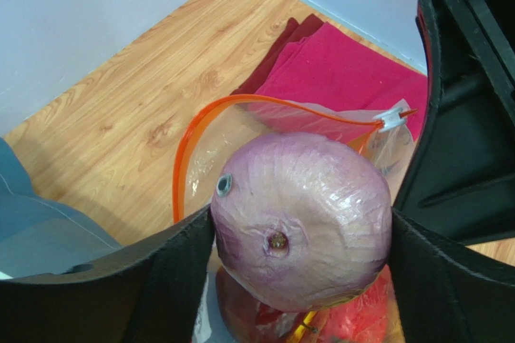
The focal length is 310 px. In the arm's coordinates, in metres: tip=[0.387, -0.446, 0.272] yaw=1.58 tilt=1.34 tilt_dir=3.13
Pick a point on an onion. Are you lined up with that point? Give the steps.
Onion: at (302, 205)
Where the gripper would land if lowered vertically: (299, 213)
Gap right in the picture ~ -0.003 m
Gap up in the picture ~ -0.009 m (measured in the arm's xy plane; from this camera angle, the point appears above the landing spot)
Picture right, in the arm's axes = (cos(yaw), sin(yaw)) = (cos(1.58), sin(1.58)) = (-0.009, 1.000)
Picture up, in the arm's axes = (-sin(yaw), cos(yaw)) = (-1.000, -0.009)
Move = gap right * picture right + gap up * picture up = -0.003 * (-0.009, 1.000) + (-0.009) * (-1.000, -0.009) = (0.009, -0.003) m
New position = tip + move = (0.387, -0.446) + (0.009, -0.003) = (0.396, -0.449) m
Length of the move = sqrt(0.009**2 + (-0.003)**2) = 0.009 m
Lined up (within 0.02 m)? 0.009 < 0.02, so yes
